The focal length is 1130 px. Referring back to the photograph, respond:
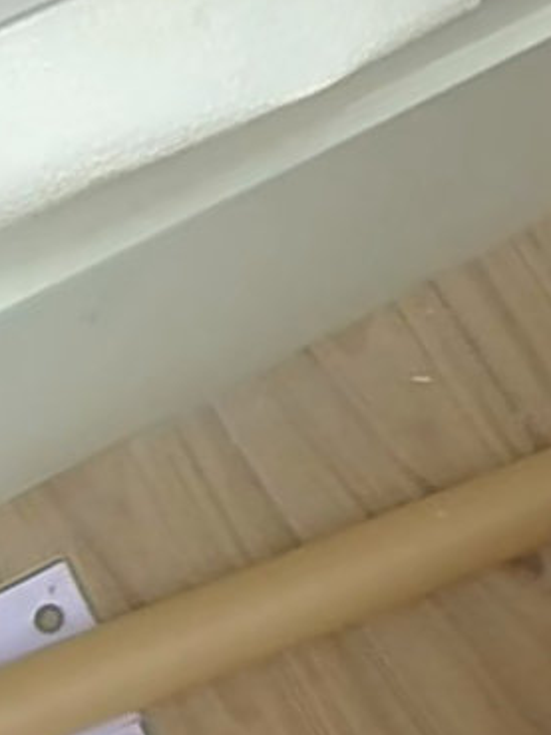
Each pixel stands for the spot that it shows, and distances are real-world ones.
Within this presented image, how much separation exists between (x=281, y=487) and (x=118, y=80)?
0.279 meters

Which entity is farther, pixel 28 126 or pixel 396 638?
pixel 396 638

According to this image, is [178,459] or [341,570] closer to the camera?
[341,570]

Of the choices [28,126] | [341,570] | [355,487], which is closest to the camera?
[28,126]

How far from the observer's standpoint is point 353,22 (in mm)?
317

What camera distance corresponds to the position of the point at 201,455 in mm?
556

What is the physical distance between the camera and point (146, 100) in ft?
1.003

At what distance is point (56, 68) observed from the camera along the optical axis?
0.297m

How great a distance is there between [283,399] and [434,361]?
0.259 feet

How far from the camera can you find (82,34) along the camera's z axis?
0.298 m

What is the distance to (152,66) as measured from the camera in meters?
0.305

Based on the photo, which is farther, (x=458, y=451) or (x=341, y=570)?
(x=458, y=451)

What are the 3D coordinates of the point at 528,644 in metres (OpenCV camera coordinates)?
(0.117, 0.128, 0.521)

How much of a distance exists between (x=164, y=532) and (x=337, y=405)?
0.107m

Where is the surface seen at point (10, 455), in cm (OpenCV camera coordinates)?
(-12.8, 4.2, 54.2)

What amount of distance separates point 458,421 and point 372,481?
0.053 meters

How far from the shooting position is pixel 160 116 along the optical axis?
307mm

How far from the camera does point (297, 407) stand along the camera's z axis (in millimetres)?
562

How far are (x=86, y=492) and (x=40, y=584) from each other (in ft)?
0.157

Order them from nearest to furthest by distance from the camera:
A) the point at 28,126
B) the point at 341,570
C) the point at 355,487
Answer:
the point at 28,126 < the point at 341,570 < the point at 355,487

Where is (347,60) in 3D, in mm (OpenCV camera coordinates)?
(20, -85, 319)

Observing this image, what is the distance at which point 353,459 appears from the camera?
551 mm

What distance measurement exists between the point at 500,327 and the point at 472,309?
0.66 inches
